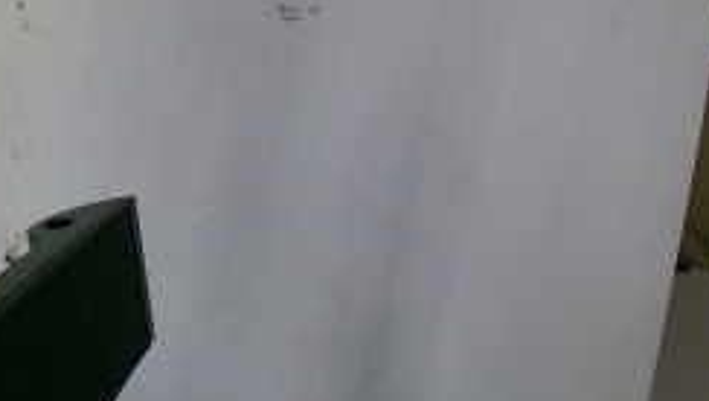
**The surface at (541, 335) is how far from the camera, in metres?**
approximately 0.244 metres

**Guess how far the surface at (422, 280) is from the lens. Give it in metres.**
approximately 0.245 metres

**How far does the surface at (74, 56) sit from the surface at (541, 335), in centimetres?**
approximately 21.1 centimetres

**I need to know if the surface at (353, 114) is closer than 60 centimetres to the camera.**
yep

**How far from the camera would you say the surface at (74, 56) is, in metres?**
approximately 0.248 metres

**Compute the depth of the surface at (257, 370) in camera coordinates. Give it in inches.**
approximately 9.9 inches

